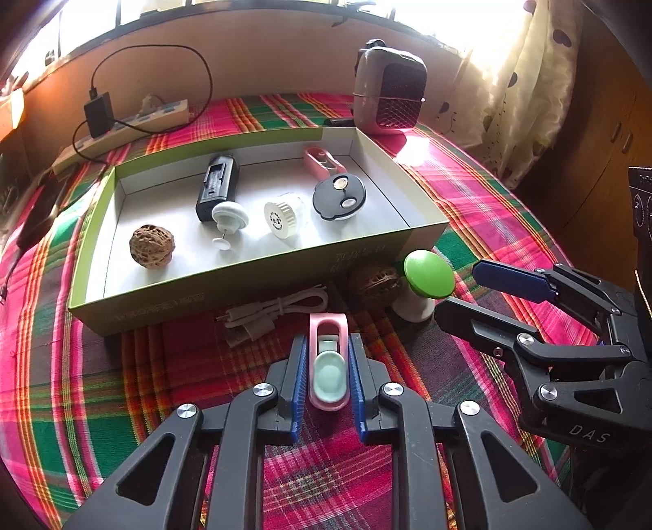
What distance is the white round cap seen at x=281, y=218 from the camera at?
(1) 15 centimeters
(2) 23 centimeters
1
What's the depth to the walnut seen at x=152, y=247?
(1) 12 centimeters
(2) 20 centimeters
1
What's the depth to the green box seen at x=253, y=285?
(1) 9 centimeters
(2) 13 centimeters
2
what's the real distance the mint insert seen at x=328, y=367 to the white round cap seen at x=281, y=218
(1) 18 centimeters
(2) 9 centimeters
2
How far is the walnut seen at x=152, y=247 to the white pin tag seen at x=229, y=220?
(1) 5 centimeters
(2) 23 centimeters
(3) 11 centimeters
1
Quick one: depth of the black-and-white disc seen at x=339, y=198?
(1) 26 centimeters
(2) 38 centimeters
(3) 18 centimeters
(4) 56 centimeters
3
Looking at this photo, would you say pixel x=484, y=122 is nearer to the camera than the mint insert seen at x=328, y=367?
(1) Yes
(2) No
2
